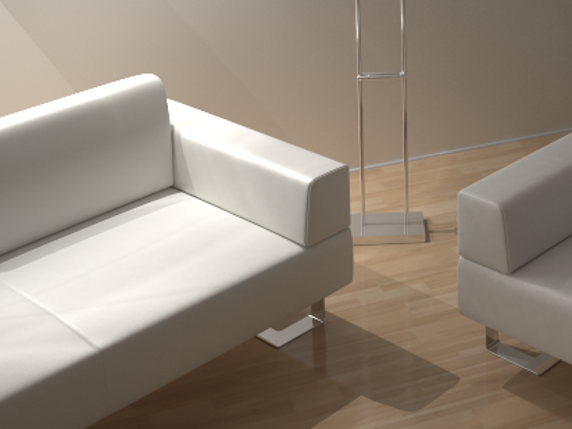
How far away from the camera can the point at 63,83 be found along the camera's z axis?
449 cm

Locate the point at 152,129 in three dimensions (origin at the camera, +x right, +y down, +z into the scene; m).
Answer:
(-0.42, -0.27, 3.92)

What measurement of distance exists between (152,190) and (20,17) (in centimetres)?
88

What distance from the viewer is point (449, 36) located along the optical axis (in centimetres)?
489

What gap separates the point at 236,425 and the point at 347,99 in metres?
1.69

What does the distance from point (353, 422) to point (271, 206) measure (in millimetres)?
646

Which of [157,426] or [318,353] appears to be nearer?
[157,426]

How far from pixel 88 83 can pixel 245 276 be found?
134cm

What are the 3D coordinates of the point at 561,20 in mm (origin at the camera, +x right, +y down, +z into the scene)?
(1156, -796, 5018)

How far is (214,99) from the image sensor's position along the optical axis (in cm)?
469

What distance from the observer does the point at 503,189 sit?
3421 millimetres

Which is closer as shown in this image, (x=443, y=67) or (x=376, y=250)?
(x=376, y=250)

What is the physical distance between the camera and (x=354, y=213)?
4.66 metres

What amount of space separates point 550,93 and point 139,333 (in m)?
2.51

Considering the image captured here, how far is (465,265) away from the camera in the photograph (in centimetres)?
352

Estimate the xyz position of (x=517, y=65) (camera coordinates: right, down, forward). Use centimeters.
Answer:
(96, -60, 504)

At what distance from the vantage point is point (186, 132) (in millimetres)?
3944

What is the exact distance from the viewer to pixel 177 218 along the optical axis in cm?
380

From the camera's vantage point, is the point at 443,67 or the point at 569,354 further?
the point at 443,67

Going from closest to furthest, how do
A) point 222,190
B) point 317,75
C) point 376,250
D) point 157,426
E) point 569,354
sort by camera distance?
point 569,354, point 157,426, point 222,190, point 376,250, point 317,75

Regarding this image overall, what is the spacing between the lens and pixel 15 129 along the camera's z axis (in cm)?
364

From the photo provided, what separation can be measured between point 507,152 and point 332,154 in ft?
2.46

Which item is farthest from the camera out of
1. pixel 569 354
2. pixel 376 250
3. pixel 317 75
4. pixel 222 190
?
pixel 317 75
